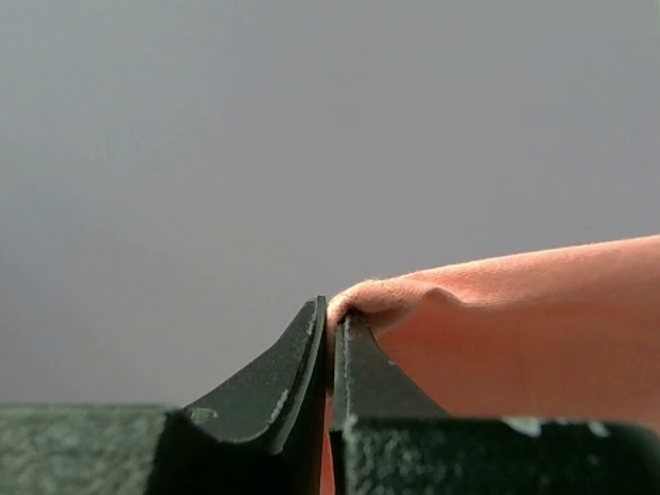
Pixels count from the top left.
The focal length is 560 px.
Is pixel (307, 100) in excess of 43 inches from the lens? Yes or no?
No.
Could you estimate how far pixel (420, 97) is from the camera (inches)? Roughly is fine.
About 33 inches.
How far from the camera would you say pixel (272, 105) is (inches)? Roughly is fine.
Somewhere near 31 inches.
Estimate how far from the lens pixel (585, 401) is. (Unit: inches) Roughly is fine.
Pixel (585, 401) sits about 7 inches away.
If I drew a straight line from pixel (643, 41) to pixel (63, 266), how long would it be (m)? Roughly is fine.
Roughly 1.00 meters in a straight line.
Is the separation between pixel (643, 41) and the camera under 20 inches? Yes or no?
No.
